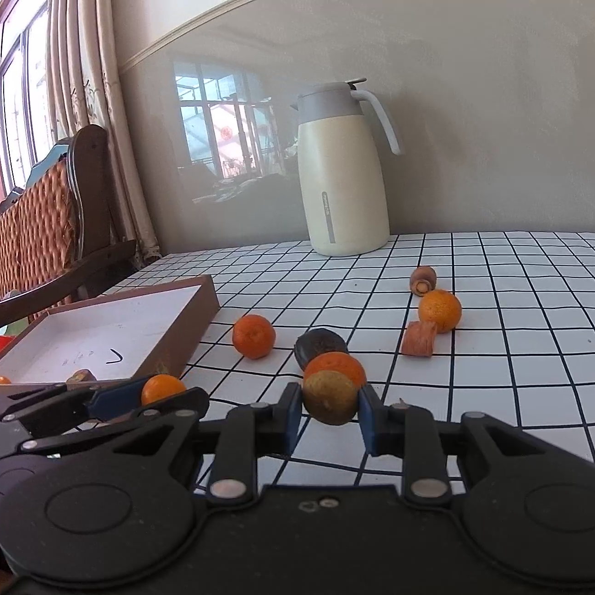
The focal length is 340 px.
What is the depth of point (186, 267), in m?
0.638
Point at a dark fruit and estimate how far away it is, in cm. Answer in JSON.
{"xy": [316, 342], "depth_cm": 26.4}
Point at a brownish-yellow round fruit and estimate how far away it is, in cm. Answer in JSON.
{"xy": [329, 391], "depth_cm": 12.9}
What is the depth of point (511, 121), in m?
0.456
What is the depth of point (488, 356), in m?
0.254
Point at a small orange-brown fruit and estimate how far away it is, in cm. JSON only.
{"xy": [441, 308], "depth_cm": 28.1}
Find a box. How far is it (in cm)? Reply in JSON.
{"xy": [126, 335], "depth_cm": 39.3}
